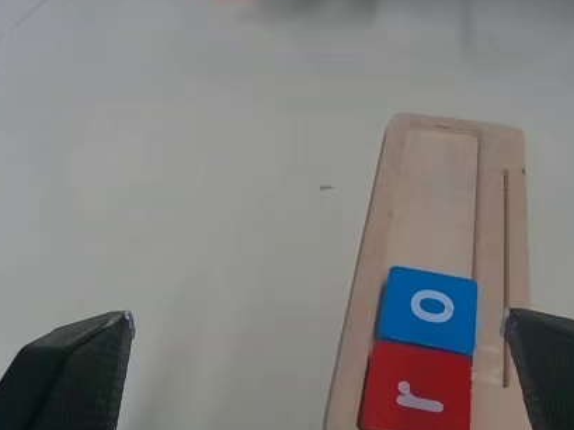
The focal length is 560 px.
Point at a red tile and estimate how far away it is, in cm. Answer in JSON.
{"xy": [417, 396], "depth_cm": 16.5}
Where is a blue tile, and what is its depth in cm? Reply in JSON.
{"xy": [430, 308], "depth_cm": 18.4}
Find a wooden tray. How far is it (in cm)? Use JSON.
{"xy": [448, 212], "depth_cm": 22.1}
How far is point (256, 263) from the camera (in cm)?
21.2
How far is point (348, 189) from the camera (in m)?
0.236
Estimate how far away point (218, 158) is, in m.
0.252
